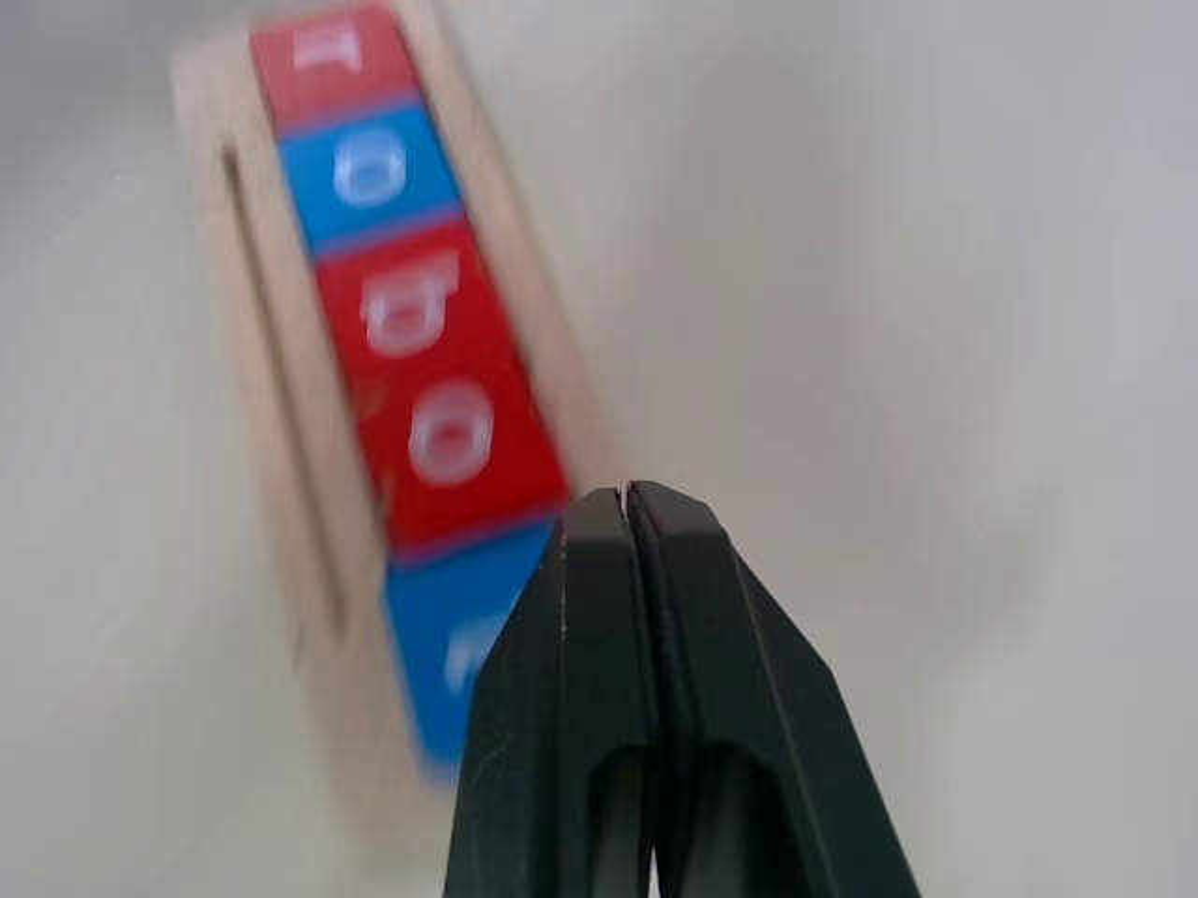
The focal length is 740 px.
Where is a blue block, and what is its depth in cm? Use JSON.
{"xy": [371, 178], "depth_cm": 15.6}
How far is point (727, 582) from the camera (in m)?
0.071
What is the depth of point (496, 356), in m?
0.141
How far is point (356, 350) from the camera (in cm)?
14.1
